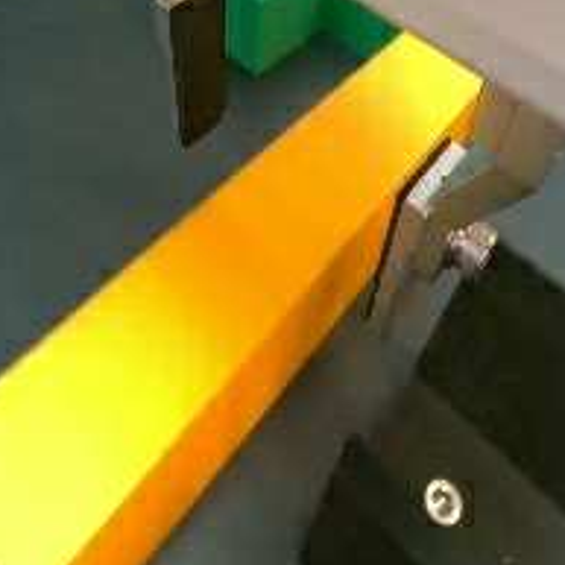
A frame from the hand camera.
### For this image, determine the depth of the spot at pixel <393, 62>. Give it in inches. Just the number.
7.1

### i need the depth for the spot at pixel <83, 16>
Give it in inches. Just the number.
9.7

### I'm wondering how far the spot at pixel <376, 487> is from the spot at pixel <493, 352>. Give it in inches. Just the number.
2.8

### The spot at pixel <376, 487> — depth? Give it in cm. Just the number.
8.6

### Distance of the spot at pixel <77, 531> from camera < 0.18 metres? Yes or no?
Yes

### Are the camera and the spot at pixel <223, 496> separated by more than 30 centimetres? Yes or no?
No

